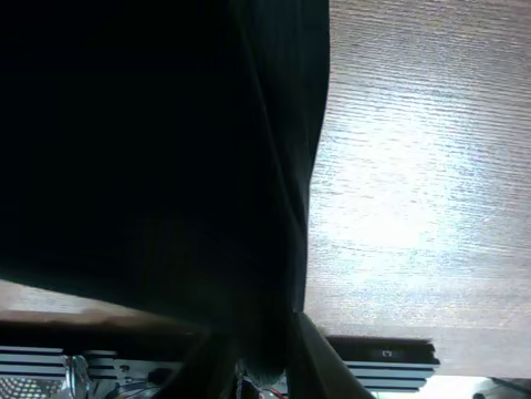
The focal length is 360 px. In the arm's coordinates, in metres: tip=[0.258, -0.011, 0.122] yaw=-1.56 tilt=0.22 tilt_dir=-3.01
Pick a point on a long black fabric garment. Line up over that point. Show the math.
Long black fabric garment: pixel (121, 114)
Where the gripper would land: (259, 134)
Offset right in the picture: about -0.072 m
Offset up in the picture: about 0.009 m
Picture right, in the arm's axes = (cos(yaw), sin(yaw)) = (cos(-1.56), sin(-1.56)) = (0.011, -1.000)
Picture up, in the arm's axes = (-sin(yaw), cos(yaw)) = (1.000, 0.011)
Move = offset right * picture right + offset up * picture up = -0.072 * (0.011, -1.000) + 0.009 * (1.000, 0.011) = (0.008, 0.072) m
New position = tip + move = (0.258, -0.011) + (0.008, 0.072) = (0.266, 0.061) m
Length of the move = sqrt(0.008^2 + 0.072^2) = 0.072 m
Lined up to begin with (within 0.02 m)? 0.072 >= 0.02, so no
